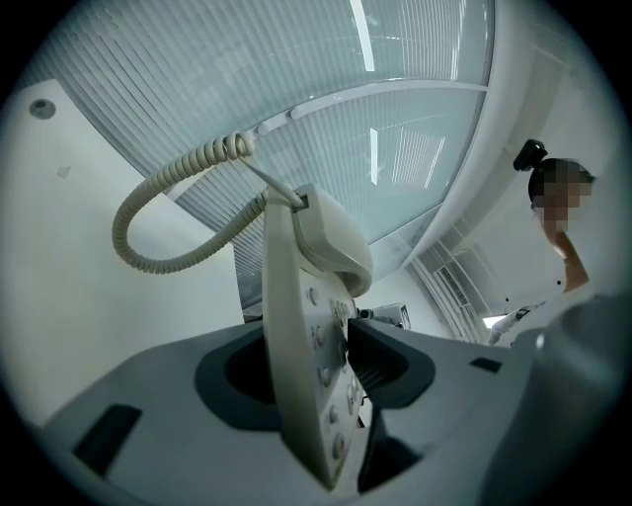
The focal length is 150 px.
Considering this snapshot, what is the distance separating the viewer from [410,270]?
3.188 m

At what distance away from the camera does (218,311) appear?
33.2cm

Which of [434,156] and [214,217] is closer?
[214,217]

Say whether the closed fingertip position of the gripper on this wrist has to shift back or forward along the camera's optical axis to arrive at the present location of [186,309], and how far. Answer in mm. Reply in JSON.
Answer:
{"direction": "forward", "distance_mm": 134}

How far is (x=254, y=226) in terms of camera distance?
0.605 m

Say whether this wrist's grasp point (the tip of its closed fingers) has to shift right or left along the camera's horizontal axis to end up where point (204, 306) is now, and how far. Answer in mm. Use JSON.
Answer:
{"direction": "left", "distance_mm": 277}

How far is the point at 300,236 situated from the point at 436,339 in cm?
8.4

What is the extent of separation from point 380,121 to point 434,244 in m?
3.339

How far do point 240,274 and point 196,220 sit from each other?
523 millimetres

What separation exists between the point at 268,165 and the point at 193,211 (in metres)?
0.303

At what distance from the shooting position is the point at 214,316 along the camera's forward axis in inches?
12.29

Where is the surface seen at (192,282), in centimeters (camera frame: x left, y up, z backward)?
(29.9, -7.4, -29.2)

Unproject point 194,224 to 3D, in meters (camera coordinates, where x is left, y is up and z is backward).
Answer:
(0.368, 0.080, -0.369)

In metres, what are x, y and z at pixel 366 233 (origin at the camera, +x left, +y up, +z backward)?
(-0.366, 0.131, -1.057)

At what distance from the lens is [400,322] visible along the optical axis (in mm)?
222

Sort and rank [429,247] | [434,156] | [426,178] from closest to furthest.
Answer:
[434,156]
[426,178]
[429,247]

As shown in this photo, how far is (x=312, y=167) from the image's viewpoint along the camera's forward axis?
0.488m

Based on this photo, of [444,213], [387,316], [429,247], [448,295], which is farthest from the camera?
[429,247]

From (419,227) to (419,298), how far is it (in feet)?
7.672

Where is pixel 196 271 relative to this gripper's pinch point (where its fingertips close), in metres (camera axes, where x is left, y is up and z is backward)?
(0.316, 0.003, -0.208)

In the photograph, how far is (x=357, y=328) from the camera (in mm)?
79

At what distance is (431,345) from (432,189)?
1310 millimetres

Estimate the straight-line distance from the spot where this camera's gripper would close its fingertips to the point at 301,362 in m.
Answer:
0.057

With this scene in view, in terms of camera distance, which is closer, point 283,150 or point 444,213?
point 283,150

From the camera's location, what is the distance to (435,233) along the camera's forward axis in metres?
2.038

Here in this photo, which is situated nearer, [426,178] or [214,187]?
[214,187]

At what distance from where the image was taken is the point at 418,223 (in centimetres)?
135.7
